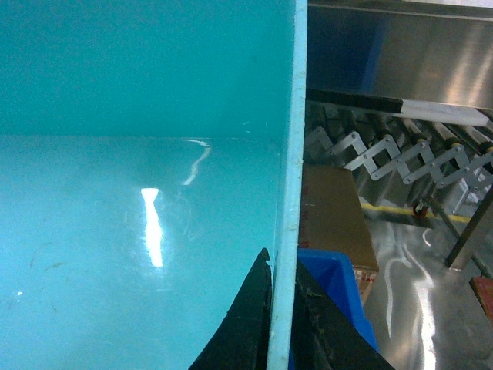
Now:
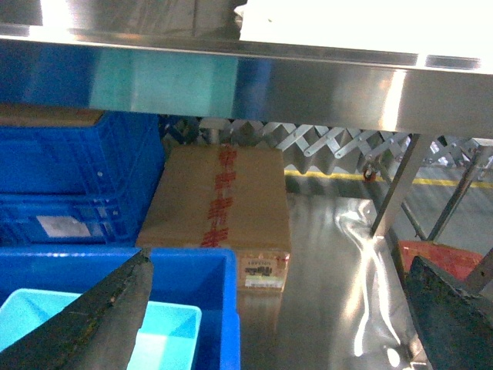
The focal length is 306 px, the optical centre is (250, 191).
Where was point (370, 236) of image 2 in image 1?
[446, 267]
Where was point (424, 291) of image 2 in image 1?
on the gripper
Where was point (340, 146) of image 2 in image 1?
[410, 171]
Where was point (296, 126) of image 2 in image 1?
[367, 148]
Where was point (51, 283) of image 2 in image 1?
hidden
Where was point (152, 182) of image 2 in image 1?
hidden
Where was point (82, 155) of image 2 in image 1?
hidden
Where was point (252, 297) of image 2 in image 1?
hidden
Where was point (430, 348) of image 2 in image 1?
on the gripper
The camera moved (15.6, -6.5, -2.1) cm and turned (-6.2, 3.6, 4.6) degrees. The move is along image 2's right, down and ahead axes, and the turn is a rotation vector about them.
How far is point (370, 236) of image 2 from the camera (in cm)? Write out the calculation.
Same point in image 1: (446, 267)
Lens distortion: small
Corrected for the turn = (446, 267) rotated by (6.2, -3.6, -4.6) degrees = (421, 216)
Disparity in x = 421 − 370 = 51 px
Pixels from centre = 421 − 250 = 171 px
Depth = (focal length × move right − pixels from centre × move ahead) / disparity = (306 × 15.6 − 171 × (-2.1)) / 51 = (4773.6 − (-359.1)) / 51 = 5132.7 / 51 = 100.6 cm
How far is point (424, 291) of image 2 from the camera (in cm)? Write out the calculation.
Same point in image 1: it moves with the camera, so can't triangulate
Depth by eye ≈ 8.7 cm
